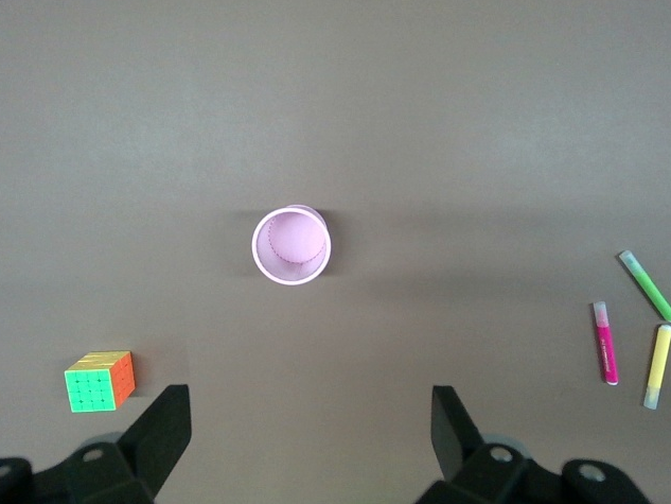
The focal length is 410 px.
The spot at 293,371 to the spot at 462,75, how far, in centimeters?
About 47.1 centimeters.
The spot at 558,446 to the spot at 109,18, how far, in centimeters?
About 87.6 centimeters.
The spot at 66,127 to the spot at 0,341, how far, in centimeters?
About 31.9 centimeters.
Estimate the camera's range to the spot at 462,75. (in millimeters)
About 535 millimeters.
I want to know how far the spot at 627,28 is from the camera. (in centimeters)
About 52.8 centimeters.
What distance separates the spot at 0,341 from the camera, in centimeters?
About 58.3 centimeters.
